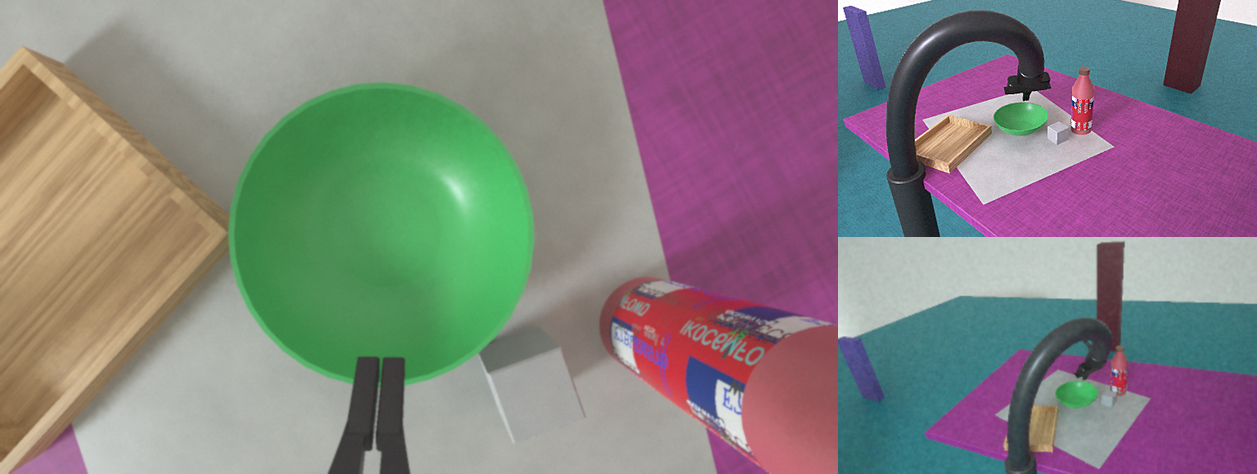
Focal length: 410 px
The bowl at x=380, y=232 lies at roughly 25.8cm from the camera.
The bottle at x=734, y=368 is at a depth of 15.8cm.
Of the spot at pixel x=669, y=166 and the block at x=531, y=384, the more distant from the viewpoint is the spot at pixel x=669, y=166.
